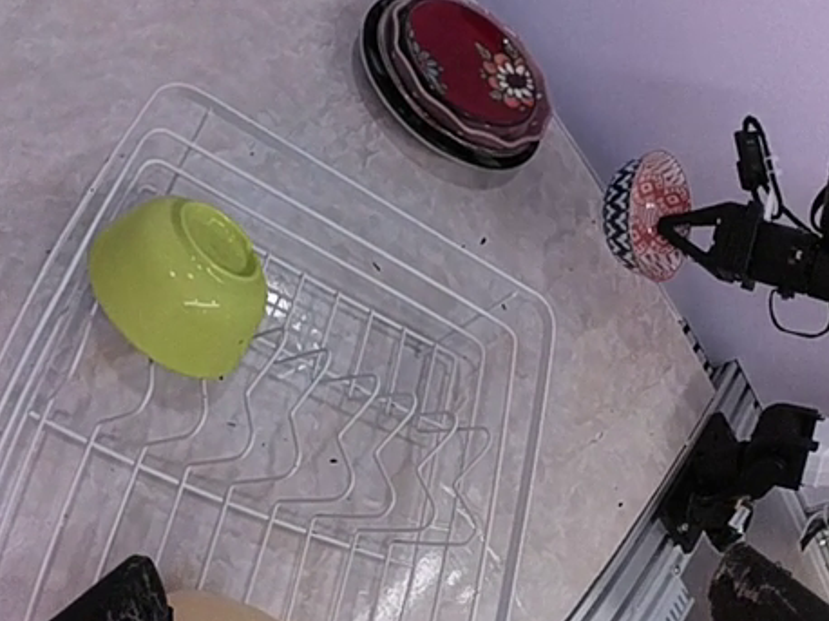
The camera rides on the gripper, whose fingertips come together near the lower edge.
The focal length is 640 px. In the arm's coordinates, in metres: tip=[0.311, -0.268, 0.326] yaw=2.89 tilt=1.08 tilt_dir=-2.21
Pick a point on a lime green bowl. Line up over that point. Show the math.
Lime green bowl: at (176, 270)
Where the gripper would land: (130, 576)
Offset right in the picture: about -0.015 m (measured parallel to the ground, though from here the point appears right of the landing spot)
Offset up in the picture: about 0.149 m
Picture right, in the arm's axes = (cos(yaw), sin(yaw)) = (cos(2.89), sin(2.89)) = (-0.969, 0.249)
Picture up, in the arm's axes = (-sin(yaw), cos(yaw)) = (-0.249, -0.969)
Move = offset right * picture right + offset up * picture up = -0.015 * (-0.969, 0.249) + 0.149 * (-0.249, -0.969) = (-0.023, -0.148) m
Target = tip + move = (0.311, -0.268) + (-0.023, -0.148) = (0.288, -0.416) m
Distance to move = sqrt((-0.023)^2 + (-0.148)^2) = 0.150 m
Lined up before moving (within 0.02 m)? 0.150 >= 0.02, so no
